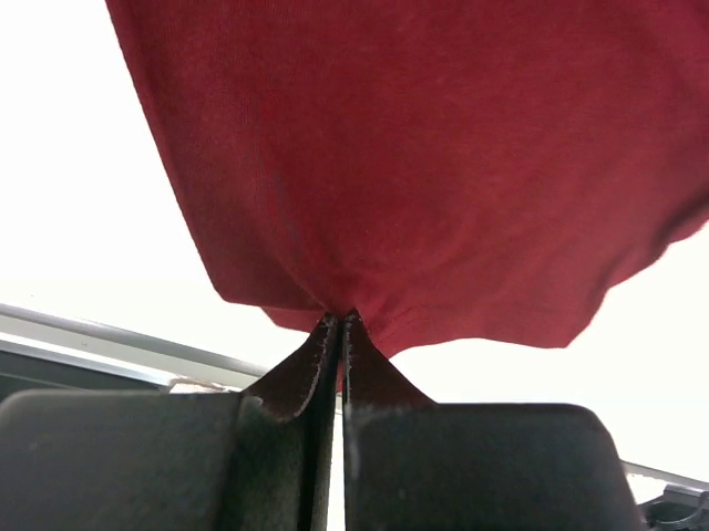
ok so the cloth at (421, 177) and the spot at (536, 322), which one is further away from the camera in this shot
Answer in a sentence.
Between the cloth at (421, 177) and the spot at (536, 322), the object deeper in the scene is the spot at (536, 322).
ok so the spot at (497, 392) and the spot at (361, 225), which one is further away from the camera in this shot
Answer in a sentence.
Between the spot at (497, 392) and the spot at (361, 225), the object deeper in the scene is the spot at (497, 392).
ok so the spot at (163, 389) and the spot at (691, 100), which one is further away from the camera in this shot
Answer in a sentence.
Between the spot at (163, 389) and the spot at (691, 100), the object deeper in the scene is the spot at (163, 389).
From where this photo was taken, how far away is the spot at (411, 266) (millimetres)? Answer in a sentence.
The distance from the camera to the spot at (411, 266) comes out to 155 mm.
